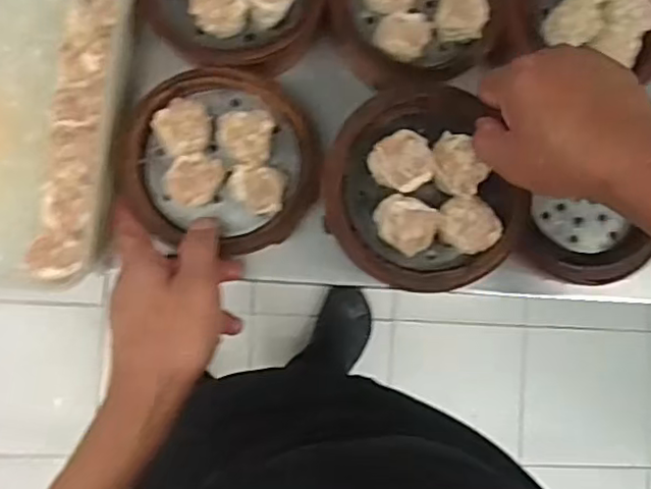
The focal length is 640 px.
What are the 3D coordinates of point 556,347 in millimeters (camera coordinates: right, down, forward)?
(519, 229, 1430)

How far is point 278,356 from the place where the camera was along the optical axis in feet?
4.613

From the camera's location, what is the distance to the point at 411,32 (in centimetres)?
48.4

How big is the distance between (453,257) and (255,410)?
369 millimetres

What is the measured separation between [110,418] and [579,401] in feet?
4.221

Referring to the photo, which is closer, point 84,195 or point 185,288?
point 185,288

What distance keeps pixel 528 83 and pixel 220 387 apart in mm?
575

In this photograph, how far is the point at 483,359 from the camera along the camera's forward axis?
1.433 metres

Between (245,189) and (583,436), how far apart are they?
4.139 feet

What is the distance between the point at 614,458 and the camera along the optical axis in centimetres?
145.4

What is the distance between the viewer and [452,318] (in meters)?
1.417

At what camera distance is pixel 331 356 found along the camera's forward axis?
132.4 centimetres

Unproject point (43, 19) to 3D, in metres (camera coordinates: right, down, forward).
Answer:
(-0.216, -0.174, 0.493)

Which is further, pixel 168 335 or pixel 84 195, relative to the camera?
pixel 84 195

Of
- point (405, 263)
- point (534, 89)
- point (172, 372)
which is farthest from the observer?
point (405, 263)

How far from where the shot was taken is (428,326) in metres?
1.419

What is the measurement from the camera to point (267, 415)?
0.719 m

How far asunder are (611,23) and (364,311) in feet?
3.080

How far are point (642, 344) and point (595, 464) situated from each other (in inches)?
11.48

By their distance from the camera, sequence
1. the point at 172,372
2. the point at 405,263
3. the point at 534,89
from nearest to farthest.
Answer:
the point at 534,89 → the point at 172,372 → the point at 405,263

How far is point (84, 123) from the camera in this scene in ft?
1.496

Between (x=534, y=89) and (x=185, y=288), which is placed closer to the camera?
(x=534, y=89)

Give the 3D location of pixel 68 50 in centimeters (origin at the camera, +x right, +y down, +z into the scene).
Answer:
(-18.2, -13.9, 45.8)
